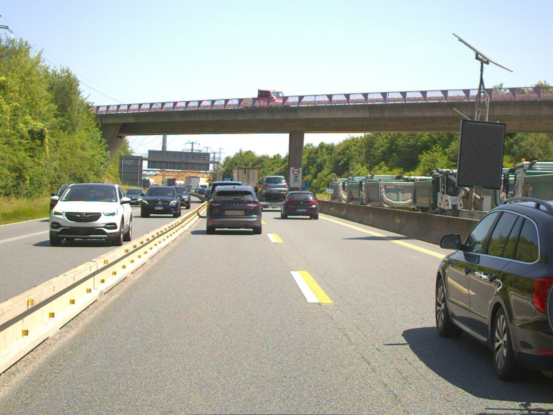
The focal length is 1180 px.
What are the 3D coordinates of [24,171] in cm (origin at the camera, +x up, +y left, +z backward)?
(200, 1417, -6643)

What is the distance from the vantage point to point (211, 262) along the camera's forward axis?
78.7ft

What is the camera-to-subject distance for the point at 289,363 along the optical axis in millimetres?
10334

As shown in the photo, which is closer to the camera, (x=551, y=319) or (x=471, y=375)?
(x=551, y=319)

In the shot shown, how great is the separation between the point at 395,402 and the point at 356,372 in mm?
1383

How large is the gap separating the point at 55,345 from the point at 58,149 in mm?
62705

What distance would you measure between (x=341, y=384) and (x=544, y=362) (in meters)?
1.77

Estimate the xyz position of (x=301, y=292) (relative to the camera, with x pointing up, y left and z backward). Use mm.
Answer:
(-1237, -365, -17430)

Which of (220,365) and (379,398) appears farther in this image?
(220,365)

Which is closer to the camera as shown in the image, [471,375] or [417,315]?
[471,375]

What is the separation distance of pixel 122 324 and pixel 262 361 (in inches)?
135

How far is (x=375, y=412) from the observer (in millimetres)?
8230

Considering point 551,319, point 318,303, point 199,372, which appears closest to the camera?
point 551,319

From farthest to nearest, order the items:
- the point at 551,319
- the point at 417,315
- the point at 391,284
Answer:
the point at 391,284, the point at 417,315, the point at 551,319

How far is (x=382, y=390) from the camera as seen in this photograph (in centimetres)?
906

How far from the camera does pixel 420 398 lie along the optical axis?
343 inches

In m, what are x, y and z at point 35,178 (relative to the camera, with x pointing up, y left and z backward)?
(1.65, 14.05, -68.83)

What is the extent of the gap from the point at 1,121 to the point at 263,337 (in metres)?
57.5

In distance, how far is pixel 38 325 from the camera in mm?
10997

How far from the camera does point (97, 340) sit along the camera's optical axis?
38.3ft

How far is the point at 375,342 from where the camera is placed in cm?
1174

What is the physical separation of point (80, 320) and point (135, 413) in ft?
16.9

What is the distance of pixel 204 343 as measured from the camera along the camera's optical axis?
455 inches
